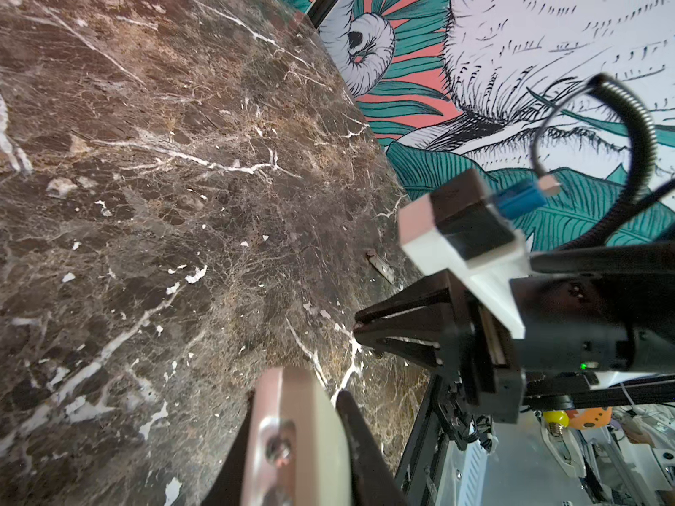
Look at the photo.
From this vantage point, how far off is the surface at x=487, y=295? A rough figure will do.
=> In camera coordinates, the surface at x=487, y=295 has a depth of 7 inches.
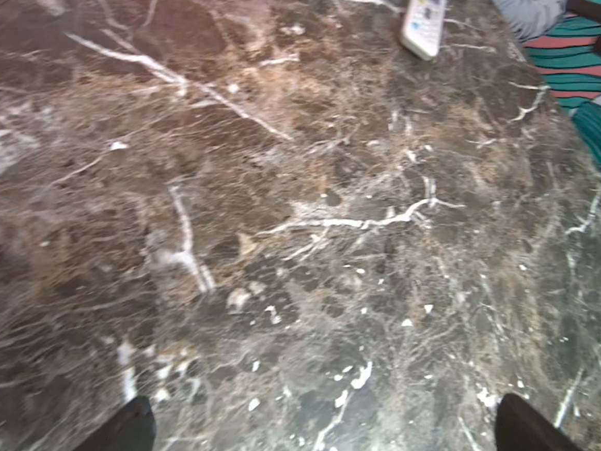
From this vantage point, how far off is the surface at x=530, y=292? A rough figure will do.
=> In camera coordinates, the surface at x=530, y=292 has a depth of 14 inches.
